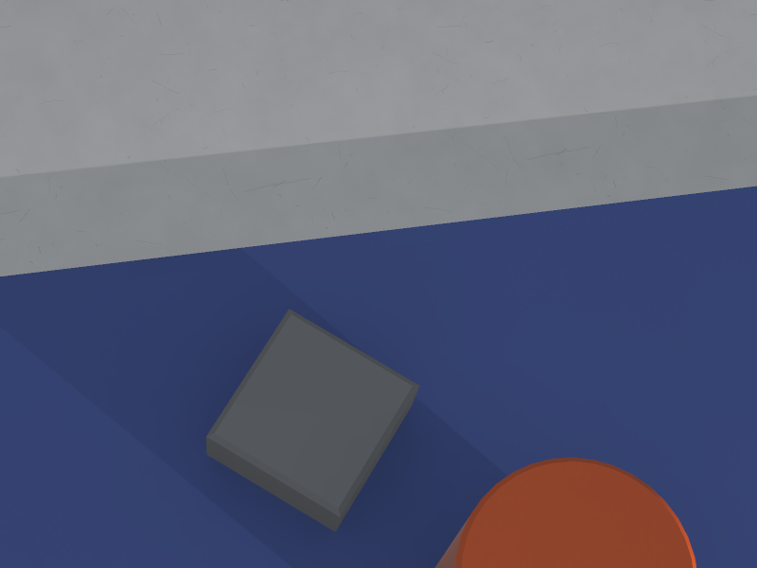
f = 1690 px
whats closer to the camera the surface at (x=303, y=204) or the block seen at (x=311, y=419)
Answer: block seen at (x=311, y=419)
Measure how far the surface at (x=441, y=471) and the block seen at (x=311, y=419) are from each other. Measure in centimeters. A rough figure will do.
Answer: 4
distance camera the surface at (x=73, y=203)
Measure in centimeters. A rough figure will do.
Answer: 203
How far away does the surface at (x=214, y=26) sit from the point where this was shot? Measure in centimeters. A rough figure will do.
Answer: 212
